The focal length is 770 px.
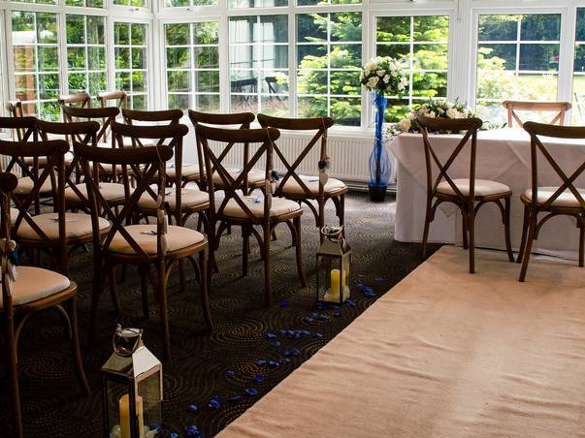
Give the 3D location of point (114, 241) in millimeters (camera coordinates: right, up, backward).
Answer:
(-848, -109, -3660)

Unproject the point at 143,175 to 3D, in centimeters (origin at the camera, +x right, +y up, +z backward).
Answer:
(-72, 21, -366)

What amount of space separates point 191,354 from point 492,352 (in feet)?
4.69

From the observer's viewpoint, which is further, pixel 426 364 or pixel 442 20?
pixel 442 20

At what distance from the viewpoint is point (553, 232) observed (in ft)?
17.6

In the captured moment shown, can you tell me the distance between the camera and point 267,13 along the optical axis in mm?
8733

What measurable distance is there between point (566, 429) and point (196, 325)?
1.90m

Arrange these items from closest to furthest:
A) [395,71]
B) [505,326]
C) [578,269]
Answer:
[505,326] → [578,269] → [395,71]

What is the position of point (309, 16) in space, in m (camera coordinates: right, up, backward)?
(0.19, 2.25, -8.51)

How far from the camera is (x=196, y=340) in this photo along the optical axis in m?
3.87

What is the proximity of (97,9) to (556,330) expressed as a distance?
20.5 feet

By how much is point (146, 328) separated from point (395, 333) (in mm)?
1285

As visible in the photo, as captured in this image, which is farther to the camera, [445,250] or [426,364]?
[445,250]

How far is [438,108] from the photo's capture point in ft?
18.4

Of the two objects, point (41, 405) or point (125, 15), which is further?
point (125, 15)

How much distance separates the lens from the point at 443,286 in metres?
4.71

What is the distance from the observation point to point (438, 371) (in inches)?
137

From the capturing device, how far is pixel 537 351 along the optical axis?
375 cm

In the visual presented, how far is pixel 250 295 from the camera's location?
15.0ft

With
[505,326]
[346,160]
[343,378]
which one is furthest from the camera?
[346,160]

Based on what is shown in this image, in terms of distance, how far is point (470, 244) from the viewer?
4.90m

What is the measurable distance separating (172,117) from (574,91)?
427 cm

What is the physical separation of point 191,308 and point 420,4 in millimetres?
4853
